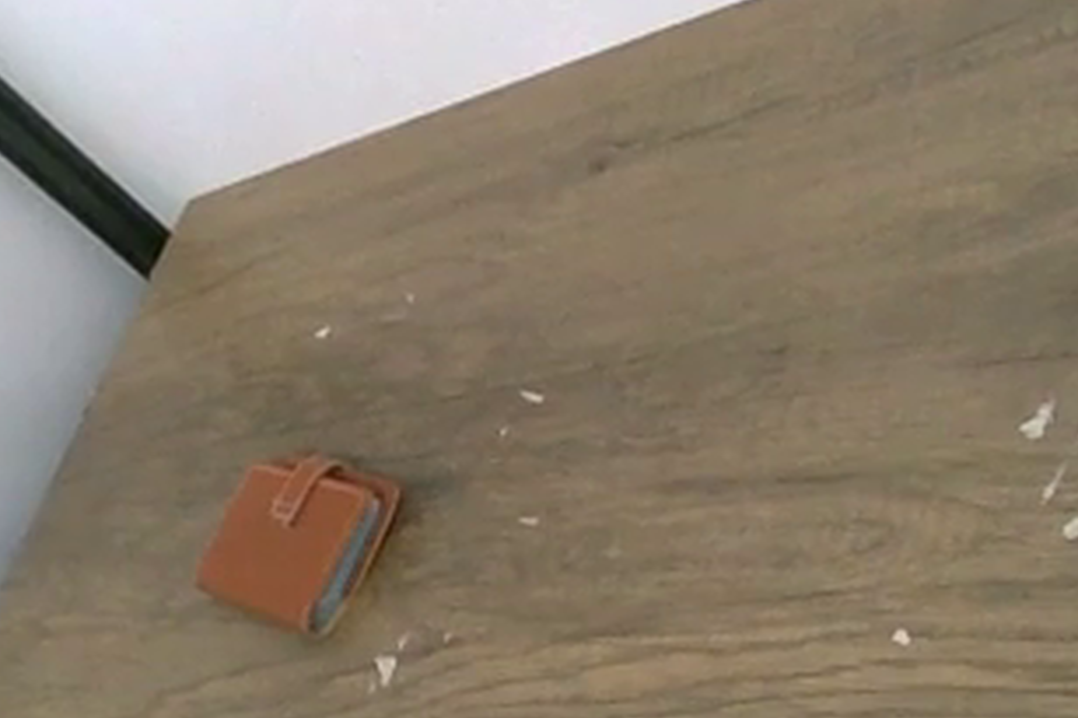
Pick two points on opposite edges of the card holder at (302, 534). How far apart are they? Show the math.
Real size ≈ 7.9 cm
Edge pixels: (260, 615), (335, 465)
Apparent size = √((335 - 260)² + (615 - 465)²) = 168 px
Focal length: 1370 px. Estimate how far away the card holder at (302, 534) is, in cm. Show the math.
Distance from the camera = focal length · real size / apparent size = 1370 · 7.9 / 168 = 64.4 cm
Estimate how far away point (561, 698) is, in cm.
51.6
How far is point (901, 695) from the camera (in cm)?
43.2
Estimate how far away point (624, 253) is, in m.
0.63
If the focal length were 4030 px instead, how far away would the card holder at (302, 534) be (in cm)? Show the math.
Distance from the camera = focal length · real size / apparent size = 4030 · 7.9 / 168 = 189.5 cm
